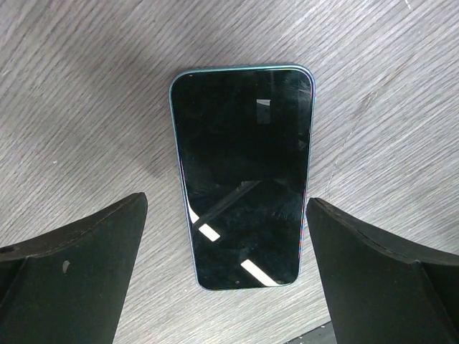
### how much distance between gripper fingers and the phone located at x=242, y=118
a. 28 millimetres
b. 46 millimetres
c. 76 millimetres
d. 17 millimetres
b

